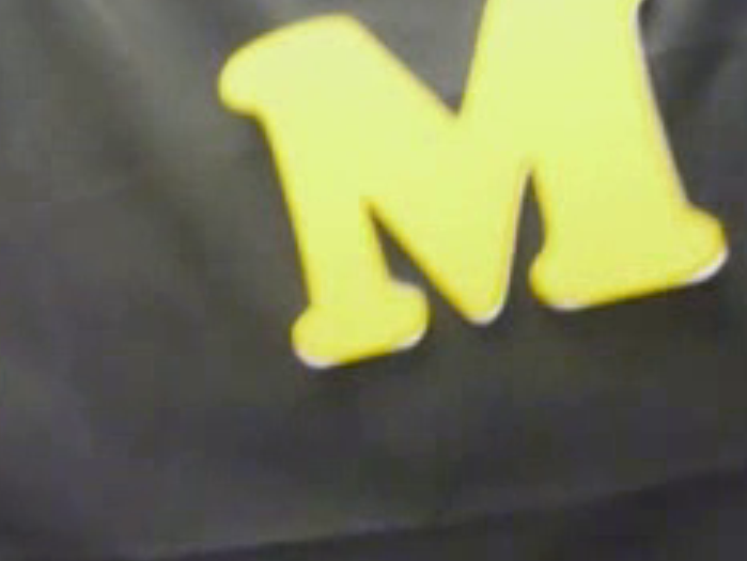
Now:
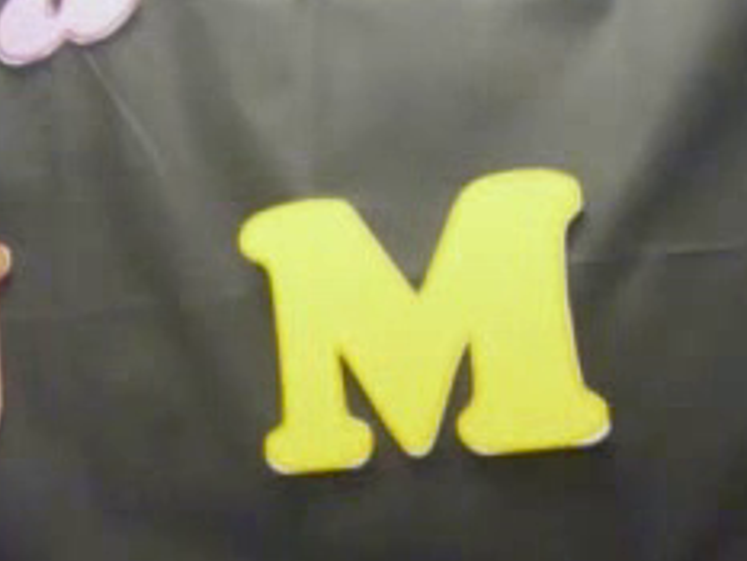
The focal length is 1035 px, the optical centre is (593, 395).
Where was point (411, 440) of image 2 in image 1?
[475, 303]
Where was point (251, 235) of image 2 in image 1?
[236, 78]
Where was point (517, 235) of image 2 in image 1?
[575, 27]
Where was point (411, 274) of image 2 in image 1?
[446, 93]
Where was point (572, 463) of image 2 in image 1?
[680, 304]
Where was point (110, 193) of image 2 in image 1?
[57, 64]
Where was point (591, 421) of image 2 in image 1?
[700, 248]
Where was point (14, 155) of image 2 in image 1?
out of view
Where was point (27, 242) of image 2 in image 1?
out of view
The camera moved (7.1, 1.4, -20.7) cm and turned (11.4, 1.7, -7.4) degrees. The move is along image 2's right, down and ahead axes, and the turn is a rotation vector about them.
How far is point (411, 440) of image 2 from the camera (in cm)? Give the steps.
In image 1: (475, 303)
Lens distortion: too large to triangulate
Depth ≈ 103.0 cm
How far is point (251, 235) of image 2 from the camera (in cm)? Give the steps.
In image 1: (236, 78)
Lens distortion: too large to triangulate
Depth ≈ 104.2 cm
